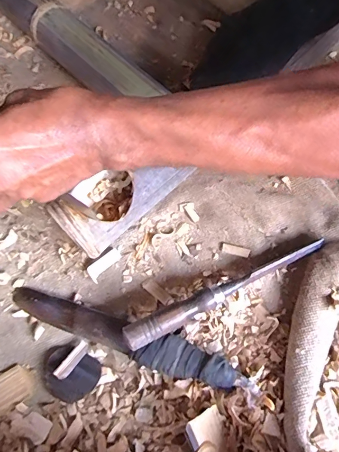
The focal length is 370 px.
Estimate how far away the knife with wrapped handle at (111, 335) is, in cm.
39.1
